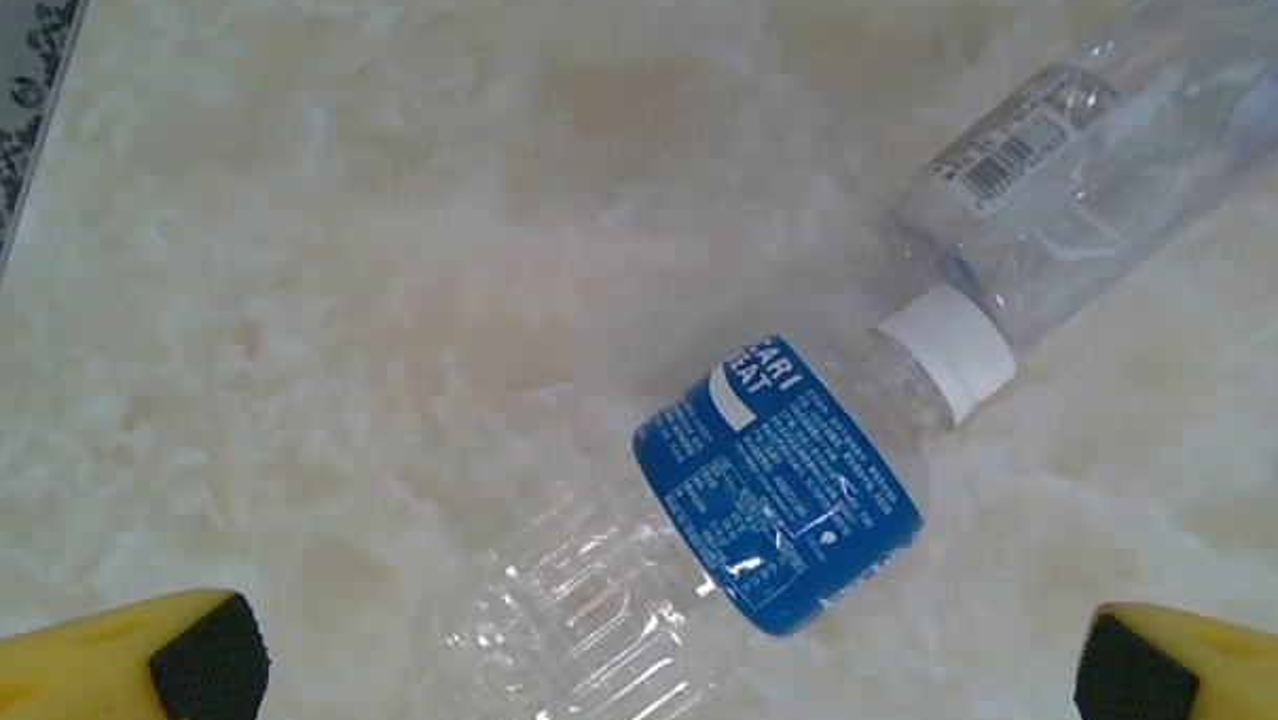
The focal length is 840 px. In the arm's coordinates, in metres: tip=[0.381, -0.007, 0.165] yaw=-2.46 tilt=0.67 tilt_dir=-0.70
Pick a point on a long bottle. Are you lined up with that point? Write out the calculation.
Long bottle: at (1141, 162)
Spot straight below the gripper: (726, 573)
Gap right in the image ≈ 0.105 m
Gap up in the image ≈ 0.100 m
Image right, in the arm's axes = (cos(yaw), sin(yaw)) = (cos(-2.46), sin(-2.46)) = (-0.777, -0.630)
Image up, in the arm's axes = (-sin(yaw), cos(yaw)) = (0.630, -0.777)
Move = gap right × image right + gap up × image up = 0.105 × (-0.777, -0.630) + 0.100 × (0.630, -0.777) = (-0.019, -0.144) m
Target = tip + move = (0.381, -0.007) + (-0.019, -0.144) = (0.362, -0.151) m
Distance to move = √((-0.019)² + (-0.144)²) = 0.145 m
Lined up (within 0.02 m)? 0.145 ≥ 0.02, so no
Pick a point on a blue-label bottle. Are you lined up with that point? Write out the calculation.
Blue-label bottle: at (781, 507)
Spot straight below the gripper: (726, 573)
Gap right in the image ≈ 0.012 m
Gap up in the image ≈ 0.015 m
Image right, in the arm's axes = (cos(yaw), sin(yaw)) = (cos(-2.46), sin(-2.46)) = (-0.777, -0.630)
Image up, in the arm's axes = (-sin(yaw), cos(yaw)) = (0.630, -0.777)
Move = gap right × image right + gap up × image up = 0.012 × (-0.777, -0.630) + 0.015 × (0.630, -0.777) = (0.000, -0.019) m
Target = tip + move = (0.381, -0.007) + (0.000, -0.019) = (0.381, -0.026) m
Distance to move = √(0.000² + (-0.019)²) = 0.019 m
Lined up (within 0.02 m)? 0.019 < 0.02, so yes
